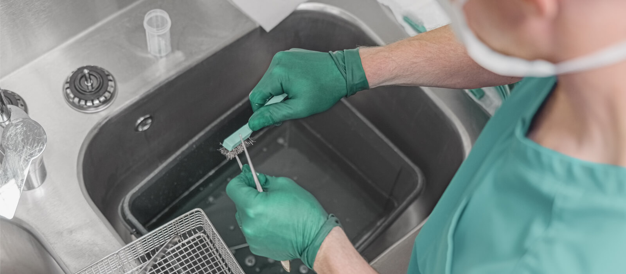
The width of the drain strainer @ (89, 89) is 8 centimeters.
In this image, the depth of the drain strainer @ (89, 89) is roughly 101 centimeters.
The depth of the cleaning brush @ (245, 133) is 95 centimeters.
